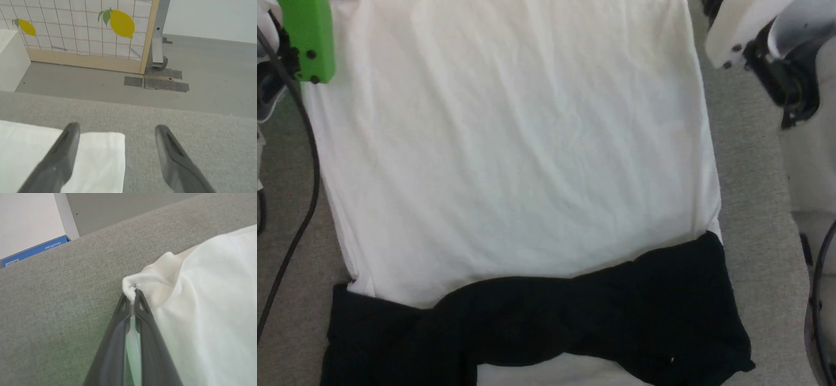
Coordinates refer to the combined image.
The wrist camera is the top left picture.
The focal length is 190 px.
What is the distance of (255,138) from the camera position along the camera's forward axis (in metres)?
0.225

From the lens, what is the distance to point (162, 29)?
82.0 cm

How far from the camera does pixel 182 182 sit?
7.1 cm

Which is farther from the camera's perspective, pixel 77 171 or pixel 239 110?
pixel 239 110

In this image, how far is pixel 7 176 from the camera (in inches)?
5.94

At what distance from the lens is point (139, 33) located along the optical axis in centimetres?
65.5

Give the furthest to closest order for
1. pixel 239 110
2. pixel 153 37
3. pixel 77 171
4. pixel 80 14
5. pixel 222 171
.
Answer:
pixel 153 37
pixel 239 110
pixel 80 14
pixel 222 171
pixel 77 171

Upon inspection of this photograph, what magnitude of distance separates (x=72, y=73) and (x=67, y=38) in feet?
0.459

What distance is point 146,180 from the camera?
6.55 inches

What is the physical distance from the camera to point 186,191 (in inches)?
2.67

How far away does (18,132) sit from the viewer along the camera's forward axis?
18.3 centimetres

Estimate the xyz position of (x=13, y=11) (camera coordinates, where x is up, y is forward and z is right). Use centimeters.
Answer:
(28.7, 62.1, -38.6)

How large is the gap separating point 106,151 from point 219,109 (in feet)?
2.104

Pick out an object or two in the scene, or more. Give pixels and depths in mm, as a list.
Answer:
- gridded screen (80, 7): 601 mm

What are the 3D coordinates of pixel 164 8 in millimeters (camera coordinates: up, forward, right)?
(330, 754, 134)

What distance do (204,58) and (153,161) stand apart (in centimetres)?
81.0

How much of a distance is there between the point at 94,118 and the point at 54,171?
0.143 meters

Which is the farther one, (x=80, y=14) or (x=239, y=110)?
(x=239, y=110)
